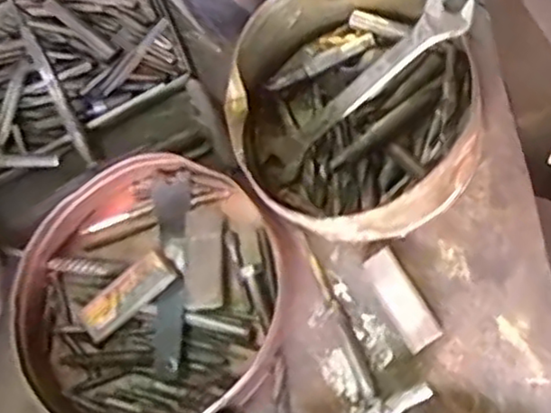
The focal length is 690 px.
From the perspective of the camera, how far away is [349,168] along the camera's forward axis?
519 millimetres

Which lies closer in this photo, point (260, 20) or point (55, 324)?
point (260, 20)

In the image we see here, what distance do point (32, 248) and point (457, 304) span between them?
0.326 meters

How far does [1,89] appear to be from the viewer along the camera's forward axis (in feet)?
2.112

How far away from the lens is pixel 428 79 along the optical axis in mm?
523

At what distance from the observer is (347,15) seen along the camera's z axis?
1.831 ft

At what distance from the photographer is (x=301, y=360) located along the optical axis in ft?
1.742

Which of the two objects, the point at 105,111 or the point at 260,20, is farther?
the point at 105,111

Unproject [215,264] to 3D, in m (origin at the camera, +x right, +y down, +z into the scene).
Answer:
(-0.043, 0.042, 0.547)

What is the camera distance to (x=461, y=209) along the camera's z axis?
52.0 cm

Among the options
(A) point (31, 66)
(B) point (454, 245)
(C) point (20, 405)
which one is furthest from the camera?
(A) point (31, 66)

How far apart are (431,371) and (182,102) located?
0.991 ft

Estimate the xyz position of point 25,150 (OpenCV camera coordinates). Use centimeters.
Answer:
(-20.7, -5.0, 61.7)

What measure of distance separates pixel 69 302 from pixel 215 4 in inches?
10.31

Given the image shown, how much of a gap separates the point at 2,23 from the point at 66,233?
0.221 meters

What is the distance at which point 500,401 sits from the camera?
481 millimetres

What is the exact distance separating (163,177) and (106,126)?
0.070m

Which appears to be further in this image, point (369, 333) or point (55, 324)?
point (55, 324)

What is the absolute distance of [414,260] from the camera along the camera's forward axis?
521 mm

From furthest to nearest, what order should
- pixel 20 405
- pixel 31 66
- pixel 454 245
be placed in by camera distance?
1. pixel 31 66
2. pixel 20 405
3. pixel 454 245

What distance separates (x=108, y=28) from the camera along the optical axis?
63.8 cm

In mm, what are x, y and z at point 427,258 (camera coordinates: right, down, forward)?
(116, 40, 520)

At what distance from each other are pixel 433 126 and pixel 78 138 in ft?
0.968
